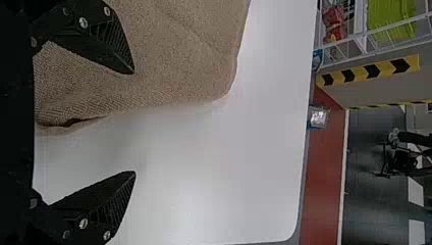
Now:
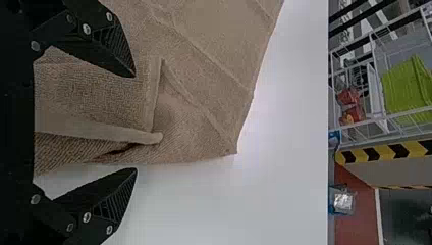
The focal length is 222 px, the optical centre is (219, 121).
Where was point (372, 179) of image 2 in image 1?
[345, 100]
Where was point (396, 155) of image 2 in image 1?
[369, 75]
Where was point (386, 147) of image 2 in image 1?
[361, 68]
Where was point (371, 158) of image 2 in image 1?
[347, 80]
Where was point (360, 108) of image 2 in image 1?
[343, 28]
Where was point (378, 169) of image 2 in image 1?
[351, 90]
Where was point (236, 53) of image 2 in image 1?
out of view
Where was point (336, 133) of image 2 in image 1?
[319, 52]
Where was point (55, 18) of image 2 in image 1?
on the gripper
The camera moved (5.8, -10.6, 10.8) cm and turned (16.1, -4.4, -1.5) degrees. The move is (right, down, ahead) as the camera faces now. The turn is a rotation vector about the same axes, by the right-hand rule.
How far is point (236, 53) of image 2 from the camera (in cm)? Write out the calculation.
Same point in image 1: out of view, so can't triangulate
Estimated depth ≈ 34.6 cm
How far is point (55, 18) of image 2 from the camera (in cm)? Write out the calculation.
Same point in image 1: it moves with the camera, so can't triangulate
Estimated depth ≈ 10.9 cm
